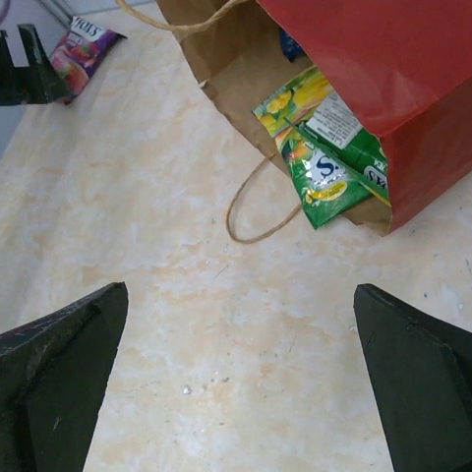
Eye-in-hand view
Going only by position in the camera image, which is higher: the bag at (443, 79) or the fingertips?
the bag at (443, 79)
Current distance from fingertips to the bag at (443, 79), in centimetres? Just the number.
16
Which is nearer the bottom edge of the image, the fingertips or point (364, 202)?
the fingertips
